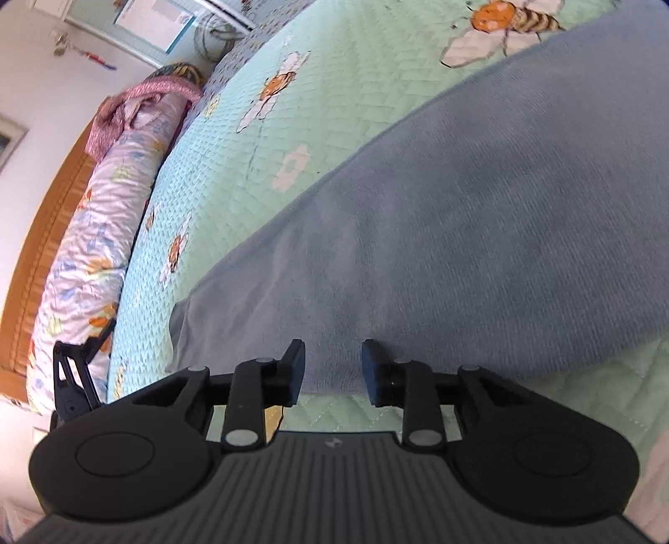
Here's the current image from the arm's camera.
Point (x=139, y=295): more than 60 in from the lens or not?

No

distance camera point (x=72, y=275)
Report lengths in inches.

Around 28.1 in

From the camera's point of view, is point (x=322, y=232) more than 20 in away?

No

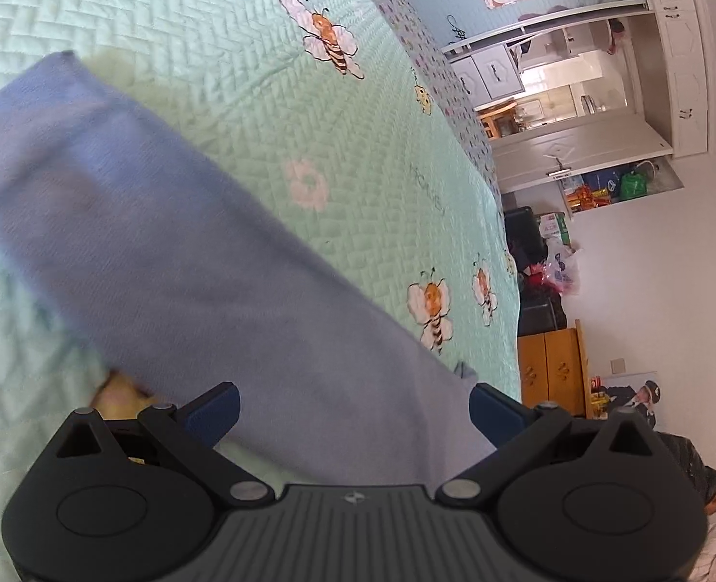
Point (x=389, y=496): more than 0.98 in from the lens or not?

Yes

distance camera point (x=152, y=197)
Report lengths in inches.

Around 5.9 in

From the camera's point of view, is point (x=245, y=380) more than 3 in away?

Yes

